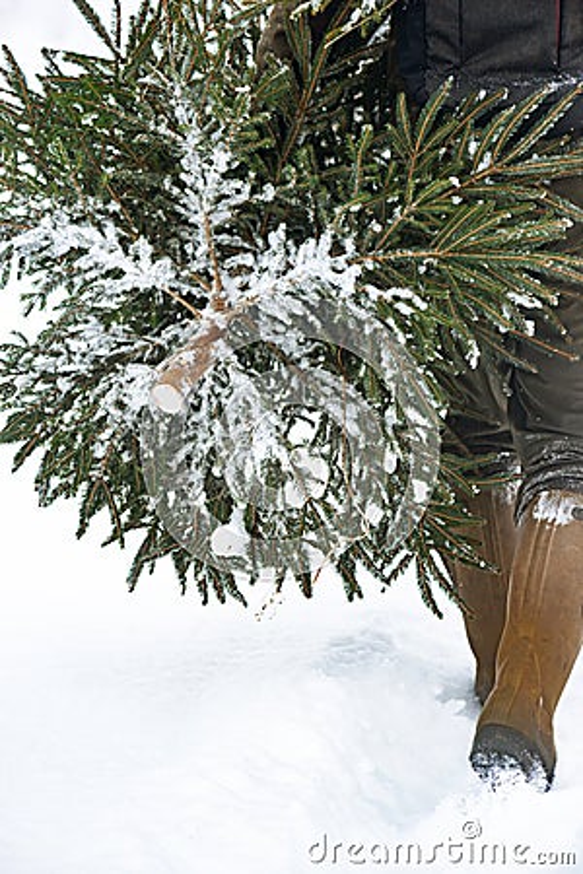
Between the boot sole near (510, 758) and the brown rubber boot near (488, 581), the one that comes first in depth is the boot sole.
Pixel (405, 325) and the boot sole near (510, 758) sit about 0.6 m from each other.
Straight-line distance, pixel (63, 84) to the brown rubber boot near (488, 581): 1.0 m.
The distance from the camera to pixel (63, 84) comes out to 2.0 m.
